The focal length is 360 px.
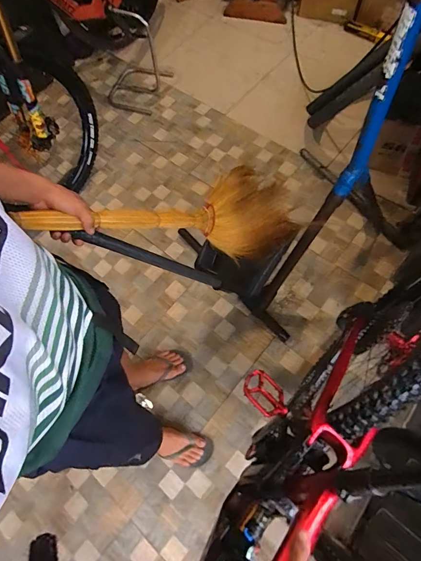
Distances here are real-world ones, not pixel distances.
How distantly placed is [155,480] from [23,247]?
1162 millimetres

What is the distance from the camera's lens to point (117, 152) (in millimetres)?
1826

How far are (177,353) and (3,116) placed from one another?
115.0 cm

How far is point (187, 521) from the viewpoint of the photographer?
1.196 m

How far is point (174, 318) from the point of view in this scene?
1.466 meters

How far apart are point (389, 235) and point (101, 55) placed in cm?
189.1

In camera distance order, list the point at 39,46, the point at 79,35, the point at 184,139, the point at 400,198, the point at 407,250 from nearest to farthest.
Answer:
the point at 39,46, the point at 407,250, the point at 400,198, the point at 184,139, the point at 79,35

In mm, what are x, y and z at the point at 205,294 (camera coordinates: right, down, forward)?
(-23, 61, 1499)

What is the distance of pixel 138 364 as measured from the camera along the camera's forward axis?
1.352m

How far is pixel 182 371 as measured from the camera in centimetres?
136.0

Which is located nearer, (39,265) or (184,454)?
(39,265)

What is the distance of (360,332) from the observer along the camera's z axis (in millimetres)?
994

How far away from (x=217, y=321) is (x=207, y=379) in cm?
23.4

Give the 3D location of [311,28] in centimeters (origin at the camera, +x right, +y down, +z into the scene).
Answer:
(58.2, -146.6, 206.5)

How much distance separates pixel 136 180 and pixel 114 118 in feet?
1.420

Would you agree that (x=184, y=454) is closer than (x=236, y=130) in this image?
Yes

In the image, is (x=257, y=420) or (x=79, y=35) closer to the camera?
(x=257, y=420)

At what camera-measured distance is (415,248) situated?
1459mm

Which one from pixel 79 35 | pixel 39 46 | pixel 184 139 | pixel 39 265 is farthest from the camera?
pixel 79 35

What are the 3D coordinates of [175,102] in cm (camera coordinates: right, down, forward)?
(-19.6, -97.3, 191.2)

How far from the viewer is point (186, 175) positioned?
1.713 meters

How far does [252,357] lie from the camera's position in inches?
54.43

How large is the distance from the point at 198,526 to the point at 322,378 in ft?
2.239
